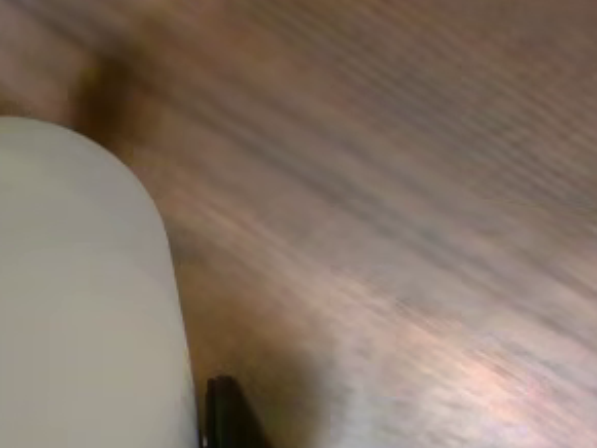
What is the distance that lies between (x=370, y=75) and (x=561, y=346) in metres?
0.082

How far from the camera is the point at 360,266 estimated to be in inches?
6.22

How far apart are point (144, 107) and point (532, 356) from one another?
0.358 ft

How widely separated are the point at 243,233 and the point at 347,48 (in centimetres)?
4.8

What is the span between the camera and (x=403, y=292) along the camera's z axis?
0.162 meters

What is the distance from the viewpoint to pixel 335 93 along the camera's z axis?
0.137m

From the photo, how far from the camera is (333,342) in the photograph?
0.556ft

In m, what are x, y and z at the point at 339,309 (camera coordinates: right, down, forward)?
(0.009, 0.020, 0.164)

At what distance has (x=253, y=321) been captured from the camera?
166 millimetres

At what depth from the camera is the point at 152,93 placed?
0.447ft

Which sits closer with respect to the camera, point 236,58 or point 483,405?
point 236,58

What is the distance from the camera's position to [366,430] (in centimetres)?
18.5

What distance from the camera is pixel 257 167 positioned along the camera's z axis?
5.72 inches

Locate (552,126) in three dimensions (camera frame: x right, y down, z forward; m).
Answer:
(0.050, -0.020, 0.141)

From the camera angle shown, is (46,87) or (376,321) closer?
(46,87)

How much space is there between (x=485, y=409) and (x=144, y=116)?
0.371 ft

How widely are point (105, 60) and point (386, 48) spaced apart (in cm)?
5.7

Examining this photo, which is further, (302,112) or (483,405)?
(483,405)

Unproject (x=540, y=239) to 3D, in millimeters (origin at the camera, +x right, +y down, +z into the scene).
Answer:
(52, 3, 154)

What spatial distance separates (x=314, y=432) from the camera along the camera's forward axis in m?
0.185

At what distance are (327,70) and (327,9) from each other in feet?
0.040
